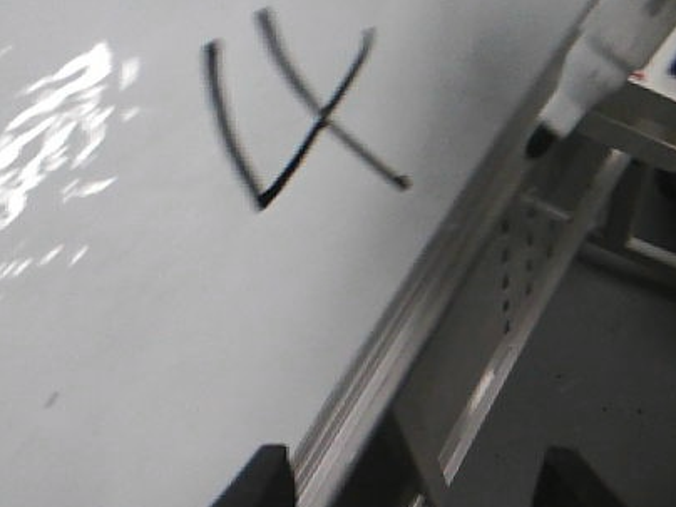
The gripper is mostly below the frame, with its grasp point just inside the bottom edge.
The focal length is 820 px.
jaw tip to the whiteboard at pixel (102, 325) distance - 12.9 cm
